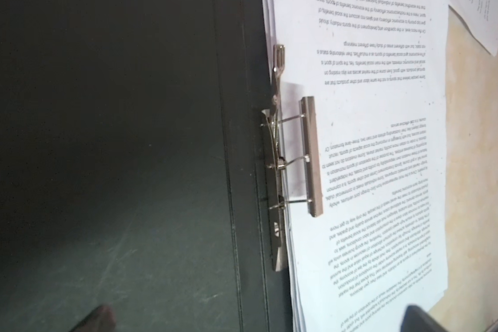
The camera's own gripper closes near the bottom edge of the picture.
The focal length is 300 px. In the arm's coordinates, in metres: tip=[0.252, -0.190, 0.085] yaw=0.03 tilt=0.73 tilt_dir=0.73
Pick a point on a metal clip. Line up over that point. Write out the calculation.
Metal clip: pixel (300, 158)
Going straight down, the gripper lands at: (172, 254)
Error right in the picture ≈ 0.072 m
Error up in the picture ≈ 0.046 m
Picture right, in the arm's axes = (cos(yaw), sin(yaw)) = (cos(0.03), sin(0.03)) = (1.000, 0.030)
Picture up, in the arm's axes = (-sin(yaw), cos(yaw)) = (-0.030, 1.000)
Move = error right · picture right + error up · picture up = 0.072 · (1.000, 0.030) + 0.046 · (-0.030, 1.000) = (0.071, 0.048) m
New position = tip + move = (0.252, -0.190) + (0.071, 0.048) = (0.323, -0.142) m
Distance to move = √(0.071² + 0.048²) = 0.086 m
Lined up already (within 0.02 m)? 0.086 ≥ 0.02, so no
